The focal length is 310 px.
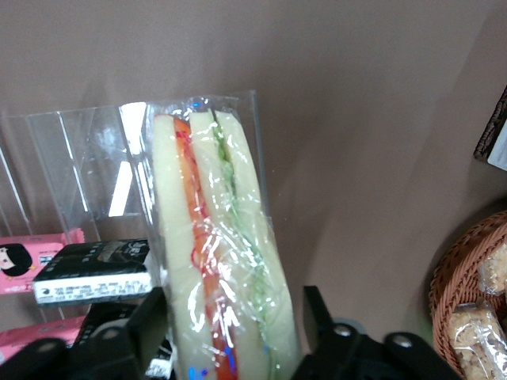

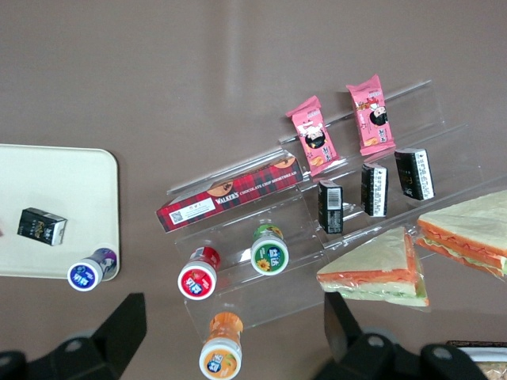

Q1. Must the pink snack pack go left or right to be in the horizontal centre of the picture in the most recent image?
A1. left

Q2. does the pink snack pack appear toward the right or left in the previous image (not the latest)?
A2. left

